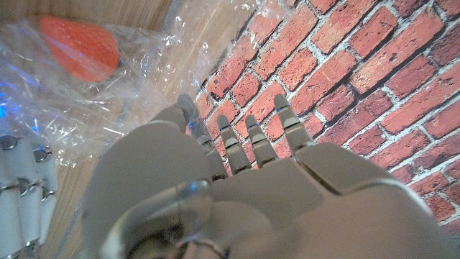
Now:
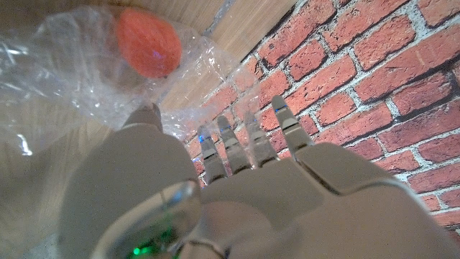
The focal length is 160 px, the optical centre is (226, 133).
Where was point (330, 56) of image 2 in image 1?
[263, 83]
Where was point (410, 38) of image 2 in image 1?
[315, 63]
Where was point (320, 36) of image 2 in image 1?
[251, 69]
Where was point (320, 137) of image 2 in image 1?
[274, 150]
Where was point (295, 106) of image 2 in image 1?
[246, 128]
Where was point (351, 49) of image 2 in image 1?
[276, 76]
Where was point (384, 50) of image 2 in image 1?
[300, 73]
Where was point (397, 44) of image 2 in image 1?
[308, 68]
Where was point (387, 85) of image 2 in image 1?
[310, 99]
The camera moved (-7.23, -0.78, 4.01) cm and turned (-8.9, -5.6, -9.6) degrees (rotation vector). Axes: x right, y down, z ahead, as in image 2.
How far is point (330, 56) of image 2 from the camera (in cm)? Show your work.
Match in image 1: (263, 83)
Lens distortion: small, but non-square pixels can throw off triangulation
Estimated depth ≈ 37.7 cm
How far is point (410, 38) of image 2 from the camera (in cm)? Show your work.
Match in image 1: (315, 63)
Lens distortion: small, but non-square pixels can throw off triangulation
Estimated depth ≈ 32.1 cm
